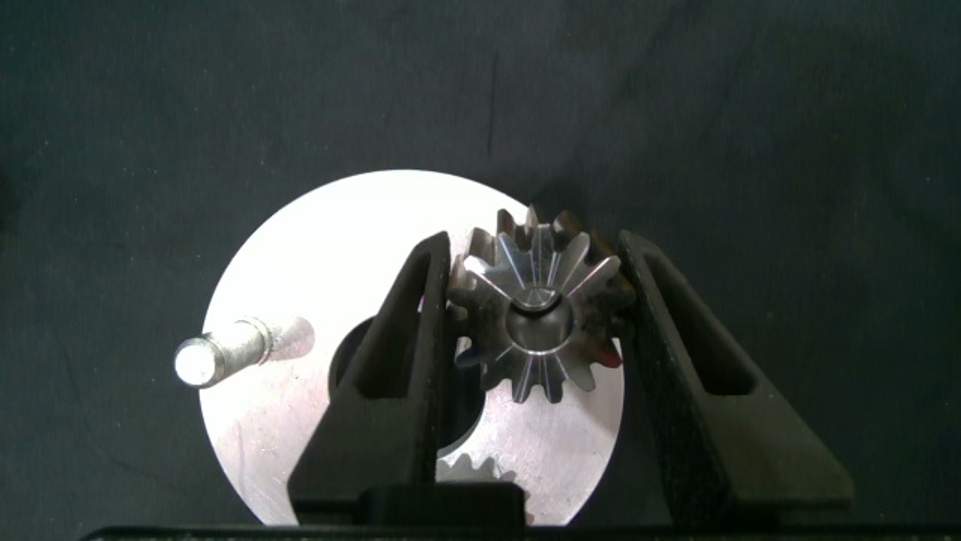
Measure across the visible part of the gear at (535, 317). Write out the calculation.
Actual size ≈ 4.0 cm
Edge pixels: (520, 401), (554, 222)
Size in pixels = √((554 - 520)² + (401 - 222)²) = 182 px
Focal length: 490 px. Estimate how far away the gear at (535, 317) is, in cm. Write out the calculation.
Distance = focal length · actual size / size in pixels = 490 · 4.0 / 182 = 10.8 cm
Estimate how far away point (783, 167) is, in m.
0.149
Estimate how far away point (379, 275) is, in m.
0.152
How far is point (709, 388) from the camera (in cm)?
8.8
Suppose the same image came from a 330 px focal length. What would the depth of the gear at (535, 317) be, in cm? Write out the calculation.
Distance = focal length · actual size / size in pixels = 330 · 4.0 / 182 = 7.3 cm
